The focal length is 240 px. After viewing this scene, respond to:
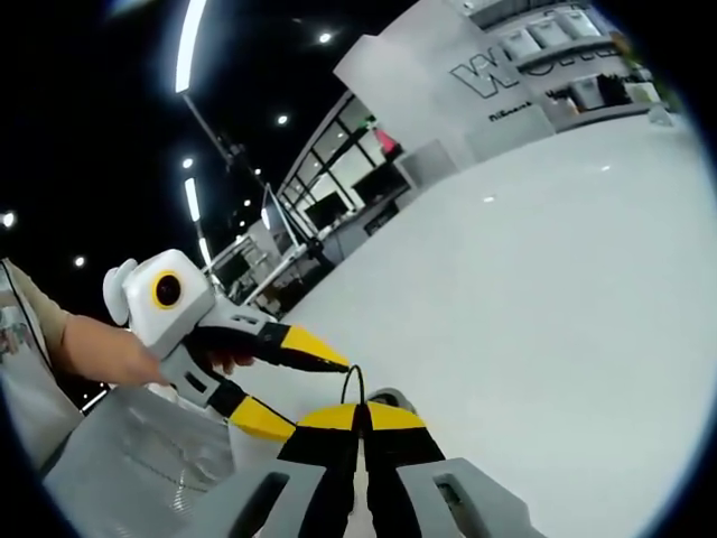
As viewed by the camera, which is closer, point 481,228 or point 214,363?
point 214,363

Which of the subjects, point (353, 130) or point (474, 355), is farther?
point (353, 130)

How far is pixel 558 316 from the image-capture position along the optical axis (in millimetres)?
123

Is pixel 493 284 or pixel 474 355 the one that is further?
pixel 493 284

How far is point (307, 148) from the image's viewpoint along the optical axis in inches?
137.42

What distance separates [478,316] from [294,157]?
4.417 meters

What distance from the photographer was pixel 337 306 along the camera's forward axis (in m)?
0.424

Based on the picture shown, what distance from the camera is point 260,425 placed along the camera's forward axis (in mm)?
109

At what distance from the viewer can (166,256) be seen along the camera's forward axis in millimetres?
129

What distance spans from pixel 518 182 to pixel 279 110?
3317mm

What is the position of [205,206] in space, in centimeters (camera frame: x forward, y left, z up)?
(306.4, 250.5, 125.1)

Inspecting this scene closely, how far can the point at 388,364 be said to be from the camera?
0.677 ft

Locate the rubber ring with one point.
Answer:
(359,387)

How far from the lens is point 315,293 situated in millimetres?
623

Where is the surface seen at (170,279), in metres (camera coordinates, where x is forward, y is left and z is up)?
(0.130, 0.137, 0.004)

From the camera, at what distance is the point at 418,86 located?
1614 millimetres

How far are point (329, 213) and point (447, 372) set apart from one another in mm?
2691

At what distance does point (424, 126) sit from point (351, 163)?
1916 millimetres
